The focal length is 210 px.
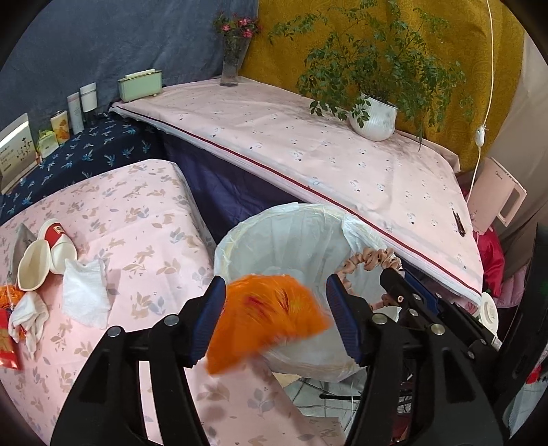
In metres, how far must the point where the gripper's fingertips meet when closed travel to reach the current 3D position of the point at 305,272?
0.31

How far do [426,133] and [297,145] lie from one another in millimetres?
622

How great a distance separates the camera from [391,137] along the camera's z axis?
0.69m

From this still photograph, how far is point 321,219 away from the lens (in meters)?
0.34

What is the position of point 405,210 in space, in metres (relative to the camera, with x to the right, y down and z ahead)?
(0.247, -0.024, 0.345)

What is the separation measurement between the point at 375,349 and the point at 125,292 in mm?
260

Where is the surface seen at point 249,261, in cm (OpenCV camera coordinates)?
(-4.1, 6.2, 33.4)

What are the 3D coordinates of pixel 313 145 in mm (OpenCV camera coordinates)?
(91, -179, 465)

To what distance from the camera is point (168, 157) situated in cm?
76.3

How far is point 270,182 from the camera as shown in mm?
381

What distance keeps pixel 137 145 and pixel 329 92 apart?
67.8cm

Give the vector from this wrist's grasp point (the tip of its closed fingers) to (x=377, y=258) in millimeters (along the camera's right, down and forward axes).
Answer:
(94, -2, 44)

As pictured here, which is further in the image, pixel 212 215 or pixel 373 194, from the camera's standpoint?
pixel 212 215

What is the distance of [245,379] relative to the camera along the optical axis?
0.528 feet

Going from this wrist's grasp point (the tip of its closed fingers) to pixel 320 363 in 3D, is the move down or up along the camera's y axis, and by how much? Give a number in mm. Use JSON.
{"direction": "down", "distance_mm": 104}

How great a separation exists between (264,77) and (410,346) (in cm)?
123.0

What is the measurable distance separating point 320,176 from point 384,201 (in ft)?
0.42

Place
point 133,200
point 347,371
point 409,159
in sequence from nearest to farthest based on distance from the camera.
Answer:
point 347,371
point 133,200
point 409,159

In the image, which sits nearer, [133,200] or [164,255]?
[164,255]

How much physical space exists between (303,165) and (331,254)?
6.59 inches

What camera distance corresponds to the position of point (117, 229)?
0.26m

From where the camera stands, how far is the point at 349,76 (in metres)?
0.50

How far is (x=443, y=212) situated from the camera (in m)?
0.39

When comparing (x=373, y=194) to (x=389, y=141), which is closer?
(x=373, y=194)

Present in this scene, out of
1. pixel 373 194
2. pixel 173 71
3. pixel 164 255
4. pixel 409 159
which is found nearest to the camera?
pixel 164 255

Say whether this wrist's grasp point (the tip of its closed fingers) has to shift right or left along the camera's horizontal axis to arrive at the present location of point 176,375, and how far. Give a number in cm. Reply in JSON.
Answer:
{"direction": "left", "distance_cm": 3.0}

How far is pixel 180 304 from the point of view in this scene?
0.20 metres
